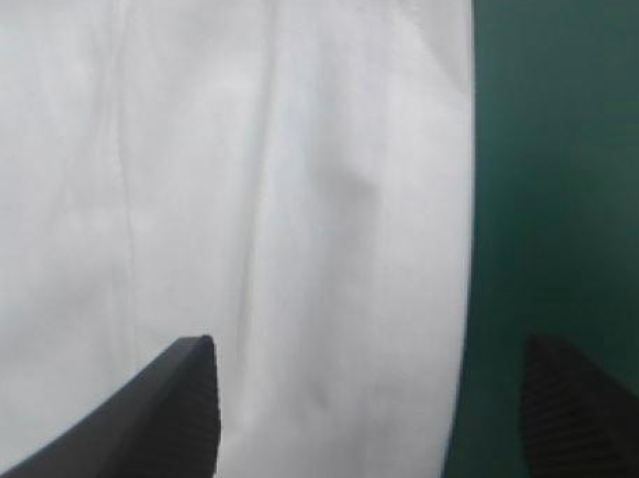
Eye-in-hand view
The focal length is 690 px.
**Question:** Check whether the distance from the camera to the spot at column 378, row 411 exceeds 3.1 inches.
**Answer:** yes

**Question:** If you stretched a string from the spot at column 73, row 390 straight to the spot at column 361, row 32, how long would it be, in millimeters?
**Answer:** 140

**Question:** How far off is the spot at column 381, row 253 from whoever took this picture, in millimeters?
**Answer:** 191

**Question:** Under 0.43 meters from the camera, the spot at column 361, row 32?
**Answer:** yes

